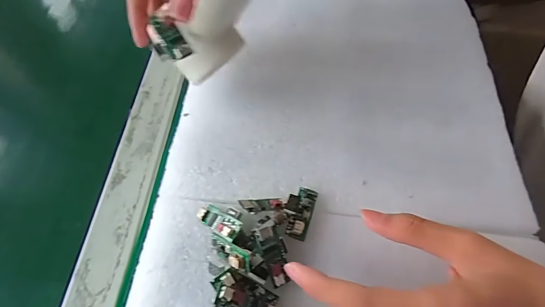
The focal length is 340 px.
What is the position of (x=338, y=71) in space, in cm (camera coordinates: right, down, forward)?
(6.4, -7.9, 32.7)

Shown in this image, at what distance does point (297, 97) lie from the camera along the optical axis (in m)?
0.30

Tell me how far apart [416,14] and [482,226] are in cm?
22.9

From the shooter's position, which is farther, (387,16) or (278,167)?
(387,16)

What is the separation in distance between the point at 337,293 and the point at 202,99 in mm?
194

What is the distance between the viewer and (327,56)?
33.7cm

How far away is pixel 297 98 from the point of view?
0.30 metres

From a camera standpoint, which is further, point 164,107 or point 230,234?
point 164,107

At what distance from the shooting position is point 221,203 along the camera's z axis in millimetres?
247

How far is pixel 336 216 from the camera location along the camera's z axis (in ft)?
0.80

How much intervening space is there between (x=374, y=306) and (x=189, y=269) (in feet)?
0.40

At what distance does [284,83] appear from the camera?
308 mm

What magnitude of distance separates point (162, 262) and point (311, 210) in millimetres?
107

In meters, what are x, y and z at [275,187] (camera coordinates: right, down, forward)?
(0.002, 0.025, 0.253)

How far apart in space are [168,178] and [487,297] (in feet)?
0.69

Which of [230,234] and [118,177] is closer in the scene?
[230,234]

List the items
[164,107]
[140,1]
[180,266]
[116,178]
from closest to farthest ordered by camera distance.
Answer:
[180,266]
[140,1]
[116,178]
[164,107]

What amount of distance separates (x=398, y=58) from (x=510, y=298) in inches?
9.45

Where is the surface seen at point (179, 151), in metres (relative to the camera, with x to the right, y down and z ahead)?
(-0.073, -0.001, 0.267)

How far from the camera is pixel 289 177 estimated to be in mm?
257

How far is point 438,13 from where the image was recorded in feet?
1.16

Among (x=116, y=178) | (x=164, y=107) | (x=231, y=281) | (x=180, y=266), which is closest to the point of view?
(x=231, y=281)

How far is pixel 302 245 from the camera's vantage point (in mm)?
232
